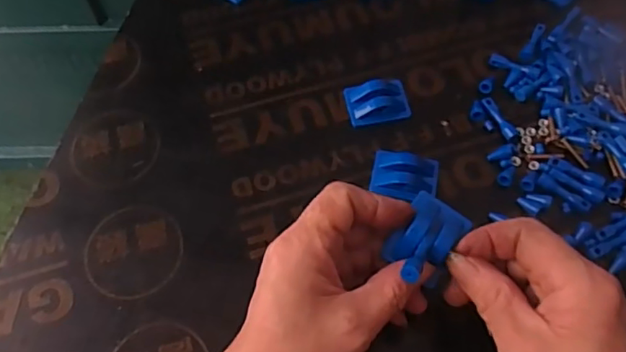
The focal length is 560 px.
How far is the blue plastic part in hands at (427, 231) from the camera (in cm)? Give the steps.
Edge pixels: (452, 208), (403, 280)
Actual size ≈ 4.6 cm
Size in pixels = √((452 - 403)² + (280 - 208)²) = 87 px
Depth = focal length × actual size / size in pixels = 560 × 4.6 / 87 = 29.6 cm
